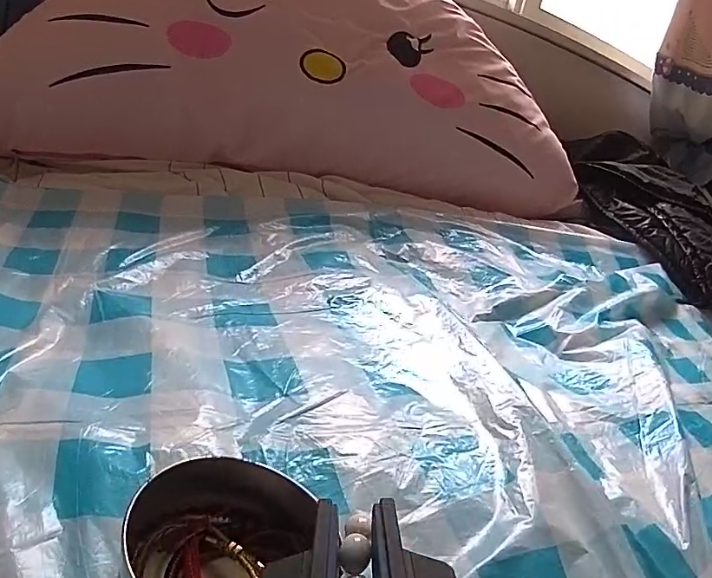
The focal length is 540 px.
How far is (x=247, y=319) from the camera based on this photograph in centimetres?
47.4

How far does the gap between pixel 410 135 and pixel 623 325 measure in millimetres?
444

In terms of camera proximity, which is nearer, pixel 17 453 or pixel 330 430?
pixel 17 453

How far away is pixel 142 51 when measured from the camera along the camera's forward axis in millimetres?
690

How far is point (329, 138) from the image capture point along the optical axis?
82.0 cm

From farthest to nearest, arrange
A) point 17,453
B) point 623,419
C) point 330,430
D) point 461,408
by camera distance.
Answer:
point 623,419, point 461,408, point 330,430, point 17,453

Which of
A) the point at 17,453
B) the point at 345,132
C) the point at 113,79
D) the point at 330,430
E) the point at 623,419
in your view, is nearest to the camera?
the point at 17,453

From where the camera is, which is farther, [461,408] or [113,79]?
[113,79]

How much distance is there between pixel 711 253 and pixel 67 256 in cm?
102.1

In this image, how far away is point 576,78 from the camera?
3.913 feet

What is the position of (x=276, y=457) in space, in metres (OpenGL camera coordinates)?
(-0.049, -0.102, -0.313)

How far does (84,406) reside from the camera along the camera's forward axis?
11.91 inches

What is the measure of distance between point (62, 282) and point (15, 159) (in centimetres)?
36.6

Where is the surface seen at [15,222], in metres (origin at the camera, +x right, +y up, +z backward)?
(-0.406, 0.097, -0.550)

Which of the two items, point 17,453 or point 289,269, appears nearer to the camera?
point 17,453

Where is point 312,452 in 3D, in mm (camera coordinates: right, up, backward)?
(-27, -102, -322)

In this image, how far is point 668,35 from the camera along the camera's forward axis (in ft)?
3.602

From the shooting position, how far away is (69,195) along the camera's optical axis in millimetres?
648

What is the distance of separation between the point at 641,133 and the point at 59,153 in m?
1.364

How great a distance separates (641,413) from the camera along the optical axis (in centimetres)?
43.6

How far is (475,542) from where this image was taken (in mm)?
272

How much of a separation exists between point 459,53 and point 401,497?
821 mm

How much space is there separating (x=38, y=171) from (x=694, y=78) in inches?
56.88
